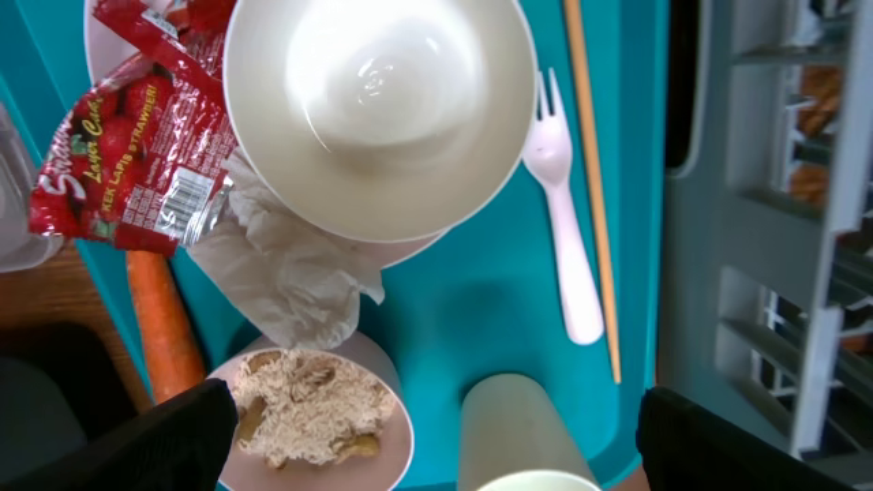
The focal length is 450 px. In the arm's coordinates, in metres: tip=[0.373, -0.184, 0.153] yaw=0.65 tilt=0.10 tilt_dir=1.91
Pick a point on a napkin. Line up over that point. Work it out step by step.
Napkin: pixel (292, 274)
Going straight down, the gripper lands at: (429, 242)
Error right in the image ≈ -0.058 m
Error up in the image ≈ -0.012 m
Image right, in the arm's axes = (cos(yaw), sin(yaw)) = (cos(0.65), sin(0.65)) = (0.796, 0.605)
Image up, in the arm's axes = (-sin(yaw), cos(yaw)) = (-0.605, 0.796)
Move = error right * image right + error up * image up = -0.058 * (0.796, 0.605) + (-0.012) * (-0.605, 0.796) = (-0.039, -0.045) m
New position = tip + move = (0.373, -0.184) + (-0.039, -0.045) = (0.334, -0.229) m
Distance to move = sqrt((-0.039)^2 + (-0.045)^2) = 0.060 m
Lined up to begin with (within 0.02 m)? 0.060 >= 0.02, so no
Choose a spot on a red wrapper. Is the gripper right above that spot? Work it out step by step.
Red wrapper: pixel (131, 176)
Going straight down, the gripper lands at: (429, 242)
Error right in the image ≈ -0.133 m
Error up in the image ≈ 0.023 m
Image right, in the arm's axes = (cos(yaw), sin(yaw)) = (cos(0.65), sin(0.65)) = (0.796, 0.605)
Image up, in the arm's axes = (-sin(yaw), cos(yaw)) = (-0.605, 0.796)
Move = error right * image right + error up * image up = -0.133 * (0.796, 0.605) + 0.023 * (-0.605, 0.796) = (-0.120, -0.062) m
New position = tip + move = (0.373, -0.184) + (-0.120, -0.062) = (0.253, -0.246) m
Distance to move = sqrt((-0.120)^2 + (-0.062)^2) = 0.135 m
Lined up (within 0.02 m)? 0.135 >= 0.02, so no
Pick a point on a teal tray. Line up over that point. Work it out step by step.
Teal tray: pixel (465, 325)
Going straight down, the gripper lands at: (429, 242)
Error right in the image ≈ 0.023 m
Error up in the image ≈ -0.073 m
Image right, in the arm's axes = (cos(yaw), sin(yaw)) = (cos(0.65), sin(0.65)) = (0.796, 0.605)
Image up, in the arm's axes = (-sin(yaw), cos(yaw)) = (-0.605, 0.796)
Move = error right * image right + error up * image up = 0.023 * (0.796, 0.605) + (-0.073) * (-0.605, 0.796) = (0.062, -0.044) m
New position = tip + move = (0.373, -0.184) + (0.062, -0.044) = (0.435, -0.228) m
Distance to move = sqrt(0.062^2 + (-0.044)^2) = 0.076 m
Lined up to begin with (within 0.02 m)? 0.076 >= 0.02, so no
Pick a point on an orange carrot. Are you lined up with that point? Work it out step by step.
Orange carrot: pixel (173, 360)
Going straight down, the gripper lands at: (429, 242)
Error right in the image ≈ -0.141 m
Error up in the image ≈ -0.081 m
Image right, in the arm's axes = (cos(yaw), sin(yaw)) = (cos(0.65), sin(0.65)) = (0.796, 0.605)
Image up, in the arm's axes = (-sin(yaw), cos(yaw)) = (-0.605, 0.796)
Move = error right * image right + error up * image up = -0.141 * (0.796, 0.605) + (-0.081) * (-0.605, 0.796) = (-0.063, -0.150) m
New position = tip + move = (0.373, -0.184) + (-0.063, -0.150) = (0.310, -0.334) m
Distance to move = sqrt((-0.063)^2 + (-0.150)^2) = 0.163 m
Lined up (within 0.02 m)? 0.163 >= 0.02, so no
